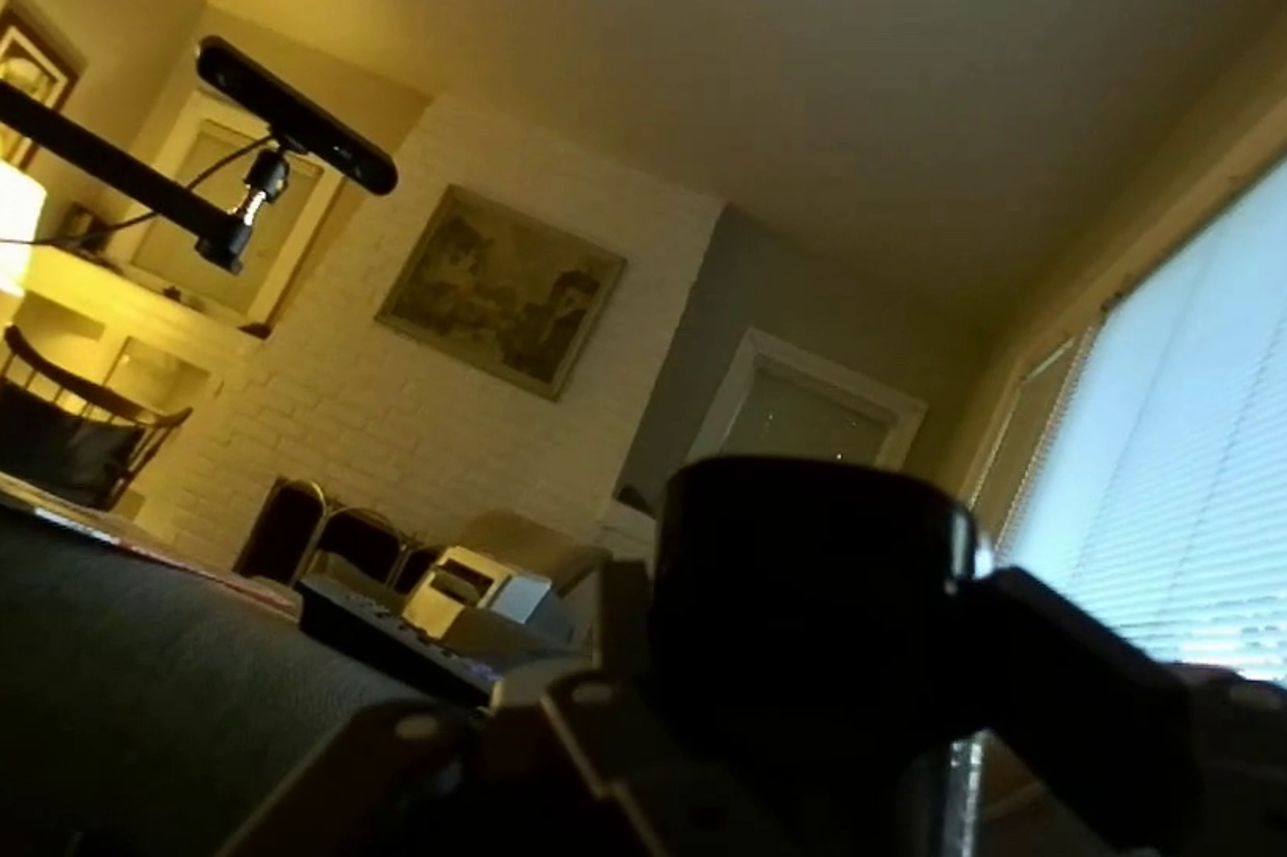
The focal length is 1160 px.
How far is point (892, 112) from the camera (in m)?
3.21
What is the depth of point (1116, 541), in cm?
220.5
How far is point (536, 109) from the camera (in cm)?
396.7
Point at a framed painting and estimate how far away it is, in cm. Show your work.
Position in the image: (501, 287)
Opposite edges: (415, 249), (590, 332)
Span in pixels = √((590 - 415)² + (332 - 249)²) = 194 px
Actual span ≈ 69.0 cm
Distance = focal length × actual span / span in pixels = 1160 × 69.0 / 194 = 412.6 cm
